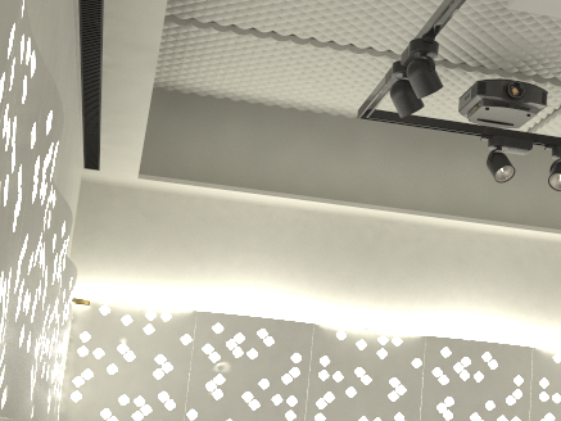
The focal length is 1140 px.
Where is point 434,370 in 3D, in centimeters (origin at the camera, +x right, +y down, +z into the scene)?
(82, 85, 606)

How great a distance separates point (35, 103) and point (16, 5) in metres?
0.65

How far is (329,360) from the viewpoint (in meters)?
5.85

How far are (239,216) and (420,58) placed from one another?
2.58 meters

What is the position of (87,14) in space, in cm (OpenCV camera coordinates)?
(-60, -62, 364)

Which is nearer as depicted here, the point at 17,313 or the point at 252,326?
the point at 17,313

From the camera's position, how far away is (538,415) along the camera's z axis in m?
5.95

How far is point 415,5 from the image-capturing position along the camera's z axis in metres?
4.45

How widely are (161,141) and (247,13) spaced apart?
4.97ft

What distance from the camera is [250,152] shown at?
20.1 ft

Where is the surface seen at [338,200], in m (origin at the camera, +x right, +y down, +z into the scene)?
(0.30, -0.05, 5.91)

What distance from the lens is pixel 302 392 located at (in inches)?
228

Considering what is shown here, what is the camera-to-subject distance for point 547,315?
6215 millimetres

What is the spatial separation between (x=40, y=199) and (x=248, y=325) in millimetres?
3426

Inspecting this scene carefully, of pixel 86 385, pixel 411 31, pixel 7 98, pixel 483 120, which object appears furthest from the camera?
pixel 86 385

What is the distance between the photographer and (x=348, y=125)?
6.26 metres

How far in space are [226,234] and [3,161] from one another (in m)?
4.31

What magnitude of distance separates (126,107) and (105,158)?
2.94 ft

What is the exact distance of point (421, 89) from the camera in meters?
3.62

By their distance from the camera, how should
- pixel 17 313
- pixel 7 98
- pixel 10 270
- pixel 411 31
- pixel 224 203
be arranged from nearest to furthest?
pixel 7 98
pixel 10 270
pixel 17 313
pixel 411 31
pixel 224 203

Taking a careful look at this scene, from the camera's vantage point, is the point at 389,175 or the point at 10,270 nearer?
the point at 10,270

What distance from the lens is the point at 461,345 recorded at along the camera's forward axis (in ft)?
19.5

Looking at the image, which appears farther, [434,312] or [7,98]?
[434,312]
